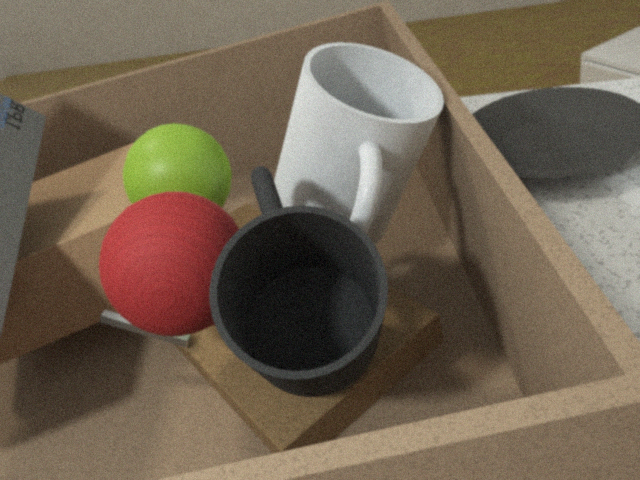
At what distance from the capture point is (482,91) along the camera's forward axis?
218.8cm

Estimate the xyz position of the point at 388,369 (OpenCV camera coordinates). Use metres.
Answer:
(0.036, 0.068, 0.300)

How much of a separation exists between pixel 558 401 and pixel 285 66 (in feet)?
1.290

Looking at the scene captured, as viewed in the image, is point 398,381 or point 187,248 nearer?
point 187,248

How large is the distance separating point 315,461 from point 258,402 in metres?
0.146

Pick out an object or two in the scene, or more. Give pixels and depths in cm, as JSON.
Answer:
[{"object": "plate", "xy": [562, 130], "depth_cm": 46.7}]

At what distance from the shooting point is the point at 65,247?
34.4 centimetres

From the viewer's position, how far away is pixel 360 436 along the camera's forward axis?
0.156 meters

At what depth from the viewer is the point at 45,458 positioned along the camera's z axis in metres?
0.329

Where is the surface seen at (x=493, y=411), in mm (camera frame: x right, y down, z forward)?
(46, 46, 152)

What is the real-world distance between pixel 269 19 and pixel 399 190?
10.535ft

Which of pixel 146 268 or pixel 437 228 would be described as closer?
pixel 146 268

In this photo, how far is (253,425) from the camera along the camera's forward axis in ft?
0.964

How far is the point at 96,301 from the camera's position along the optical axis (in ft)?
1.195

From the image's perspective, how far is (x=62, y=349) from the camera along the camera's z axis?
40.2 cm

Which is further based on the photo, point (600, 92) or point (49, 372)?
point (600, 92)

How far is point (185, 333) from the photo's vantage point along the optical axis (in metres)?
0.275

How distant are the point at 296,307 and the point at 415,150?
3.99 inches
